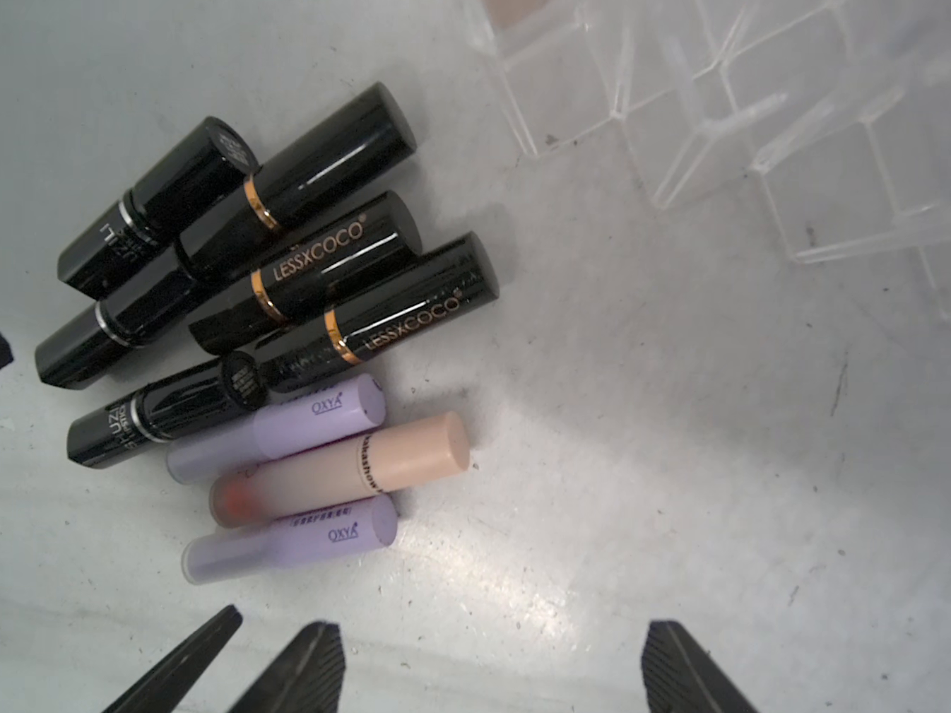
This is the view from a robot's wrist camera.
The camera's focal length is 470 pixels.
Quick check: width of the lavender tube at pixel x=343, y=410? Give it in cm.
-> 1.7 cm
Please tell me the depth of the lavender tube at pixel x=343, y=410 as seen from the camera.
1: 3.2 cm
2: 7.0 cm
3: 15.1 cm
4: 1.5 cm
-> 3
